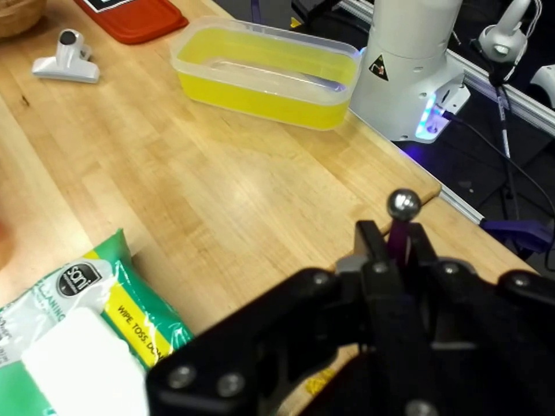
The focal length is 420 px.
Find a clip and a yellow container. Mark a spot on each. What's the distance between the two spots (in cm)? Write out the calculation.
Clip: at (66, 64), depth ≈ 56.8 cm
Yellow container: at (261, 107), depth ≈ 53.3 cm
Difference in the image plane ≈ 27.3 cm
Depth difference = 56.8 − 53.3 = 3.5 cm
Straight-line distance = √(difference in the image plane² + depth difference²) = √(27.3² + 3.5²) = 27.5 cm
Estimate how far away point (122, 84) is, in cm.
59.0
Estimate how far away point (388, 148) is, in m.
0.547
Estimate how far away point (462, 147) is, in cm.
67.0
